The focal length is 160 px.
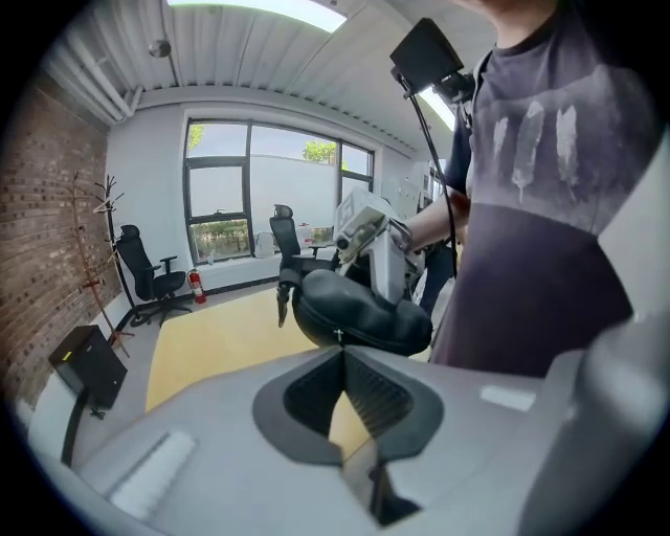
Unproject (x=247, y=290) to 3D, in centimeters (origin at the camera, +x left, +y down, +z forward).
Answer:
(132.8, 34.3, 206.9)

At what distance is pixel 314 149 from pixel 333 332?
310.8 cm

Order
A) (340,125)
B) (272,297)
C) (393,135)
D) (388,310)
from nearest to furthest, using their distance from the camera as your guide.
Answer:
(388,310) < (272,297) < (340,125) < (393,135)

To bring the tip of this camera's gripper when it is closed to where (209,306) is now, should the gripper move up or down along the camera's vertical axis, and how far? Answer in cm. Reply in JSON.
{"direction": "down", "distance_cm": 43.9}

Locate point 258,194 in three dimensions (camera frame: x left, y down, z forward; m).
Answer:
(1.226, -1.092, 2.088)

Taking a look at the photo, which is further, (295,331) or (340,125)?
(340,125)

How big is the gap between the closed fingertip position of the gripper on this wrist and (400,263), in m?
0.093

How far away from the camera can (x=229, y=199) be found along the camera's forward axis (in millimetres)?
1887

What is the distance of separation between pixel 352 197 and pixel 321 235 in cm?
261.7

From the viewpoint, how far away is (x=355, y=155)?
2.826m

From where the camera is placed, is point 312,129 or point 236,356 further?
point 312,129

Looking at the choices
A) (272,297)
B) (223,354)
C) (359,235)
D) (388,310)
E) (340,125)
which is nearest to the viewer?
(388,310)

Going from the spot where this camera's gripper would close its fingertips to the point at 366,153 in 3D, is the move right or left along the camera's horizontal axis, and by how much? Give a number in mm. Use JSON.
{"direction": "right", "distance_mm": 577}

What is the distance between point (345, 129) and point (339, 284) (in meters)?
3.192

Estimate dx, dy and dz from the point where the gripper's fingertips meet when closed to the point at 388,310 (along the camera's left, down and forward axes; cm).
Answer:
(-3.3, -1.7, 1.4)

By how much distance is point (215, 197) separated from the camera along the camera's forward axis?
1.758m

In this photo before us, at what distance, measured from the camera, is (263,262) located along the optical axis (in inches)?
87.66

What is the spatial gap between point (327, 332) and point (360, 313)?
0.090 feet

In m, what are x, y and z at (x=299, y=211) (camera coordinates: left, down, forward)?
(0.672, -0.927, 2.534)

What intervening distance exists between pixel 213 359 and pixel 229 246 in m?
2.312

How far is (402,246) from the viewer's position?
0.199m

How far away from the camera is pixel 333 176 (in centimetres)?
269.3

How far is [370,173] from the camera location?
10.194 ft

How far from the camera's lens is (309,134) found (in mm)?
2202

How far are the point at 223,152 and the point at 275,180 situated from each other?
88.4 cm

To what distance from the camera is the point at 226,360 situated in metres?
0.279

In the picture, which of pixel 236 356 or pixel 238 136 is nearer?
pixel 236 356
